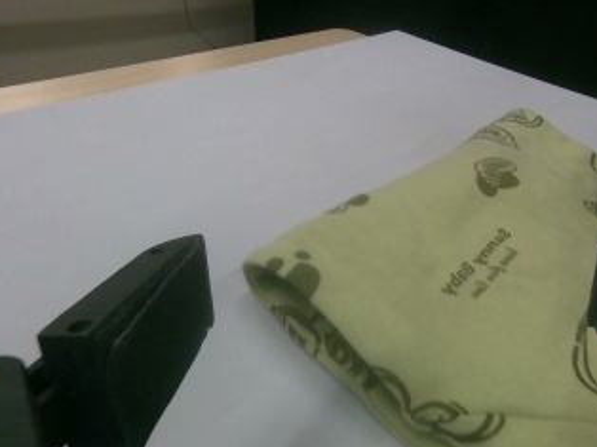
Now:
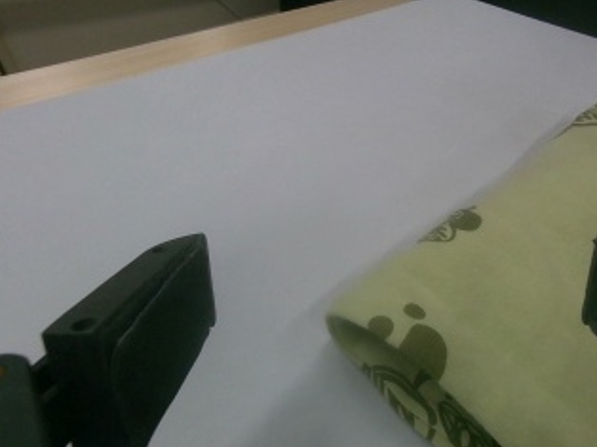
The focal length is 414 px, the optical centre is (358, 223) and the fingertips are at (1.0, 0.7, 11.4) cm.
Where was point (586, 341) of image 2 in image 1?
[432, 279]
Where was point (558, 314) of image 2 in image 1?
[413, 261]
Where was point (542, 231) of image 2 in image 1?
[415, 207]
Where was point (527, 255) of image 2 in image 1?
[399, 223]
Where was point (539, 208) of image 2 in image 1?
[415, 191]
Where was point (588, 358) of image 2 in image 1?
[431, 290]
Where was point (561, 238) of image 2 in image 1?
[429, 212]
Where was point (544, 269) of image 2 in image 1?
[411, 232]
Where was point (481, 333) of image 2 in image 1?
[352, 271]
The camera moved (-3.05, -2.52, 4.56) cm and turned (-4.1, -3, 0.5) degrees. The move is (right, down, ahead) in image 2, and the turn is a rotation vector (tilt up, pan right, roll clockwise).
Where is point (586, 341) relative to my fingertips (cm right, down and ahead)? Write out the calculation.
Same point in image 1: (432, 279)
Lens distortion: small
With the camera's turn undone = (432, 279) rotated by (4.1, 3, -0.5) degrees = (454, 249)
Parallax in x = 454 - 586 = -132 px
Pixels from centre = 454 - 358 = 96 px
Depth = (focal length * move right - pixels from centre * move ahead) / parallax = (414 * (-3.05) - 96 * 4.56) / (-132) = (-1262.7 - 437.76) / (-132) = -1700.46 / (-132) = 12.9 cm
Right of the camera = (x - centre x) * depth / focal length = (586 - 358) * 12.9 / 414 = 7.1 cm
Down from the camera = (y - centre y) * depth / focal length = (341 - 223) * 12.9 / 414 = 3.7 cm
Offset = (right, down, depth) - fingertips = (7.1, 3.7, 12.9) - (1.0, 0.7, 11.4) = (6.1, 3.0, 1.5) cm
If I closed now, would that point be between the fingertips? no
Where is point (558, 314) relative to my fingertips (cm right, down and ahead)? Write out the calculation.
Same point in image 1: (413, 261)
Lens distortion: small
With the camera's turn undone = (413, 261) rotated by (4.1, 3, -0.5) degrees = (435, 231)
Parallax in x = 435 - 558 = -123 px
Pixels from centre = 435 - 358 = 77 px
Depth = (focal length * move right - pixels from centre * move ahead) / parallax = (414 * (-3.05) - 77 * 4.56) / (-123) = (-1262.7 - 351.12) / (-123) = -1613.82 / (-123) = 13.1 cm
Right of the camera = (x - centre x) * depth / focal length = (558 - 358) * 13.1 / 414 = 6.3 cm
Down from the camera = (y - centre y) * depth / focal length = (314 - 223) * 13.1 / 414 = 2.9 cm
Offset = (right, down, depth) - fingertips = (6.3, 2.9, 13.1) - (1.0, 0.7, 11.4) = (5.3, 2.2, 1.7) cm
If I closed now, would that point be between the fingertips? no
